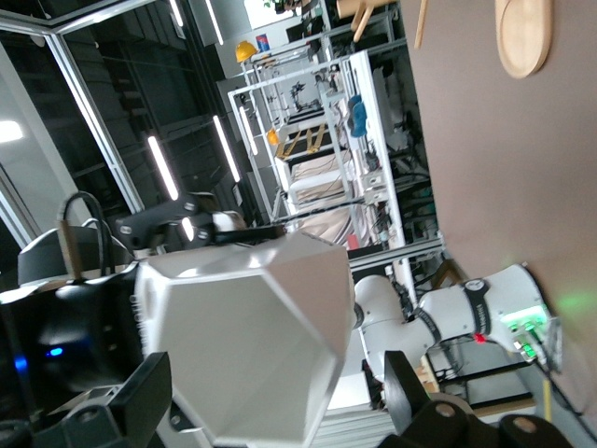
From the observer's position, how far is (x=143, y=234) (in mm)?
249

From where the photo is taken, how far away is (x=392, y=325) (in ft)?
2.77

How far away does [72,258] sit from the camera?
0.787 feet

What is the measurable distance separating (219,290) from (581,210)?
654mm

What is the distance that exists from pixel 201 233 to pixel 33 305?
0.348ft

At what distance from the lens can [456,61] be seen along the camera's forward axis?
0.92 meters

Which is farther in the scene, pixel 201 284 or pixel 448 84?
pixel 448 84

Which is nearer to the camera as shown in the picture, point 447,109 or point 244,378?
point 244,378

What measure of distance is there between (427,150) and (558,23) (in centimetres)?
89.7

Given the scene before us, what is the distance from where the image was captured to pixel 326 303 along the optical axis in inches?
6.66

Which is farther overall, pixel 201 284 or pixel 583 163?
pixel 583 163

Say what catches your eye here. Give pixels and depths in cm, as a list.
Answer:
- rack [522, 37]: 60.7 cm
- cup [242, 344]: 18.0 cm

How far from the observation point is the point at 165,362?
14.4 centimetres

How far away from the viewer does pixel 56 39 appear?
127.8 centimetres

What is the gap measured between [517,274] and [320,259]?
81.5cm

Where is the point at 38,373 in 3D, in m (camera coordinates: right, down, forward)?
(-0.153, 0.086, 0.208)

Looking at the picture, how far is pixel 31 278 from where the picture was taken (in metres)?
0.26

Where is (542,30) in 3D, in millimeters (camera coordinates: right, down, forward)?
(373, -301, 552)
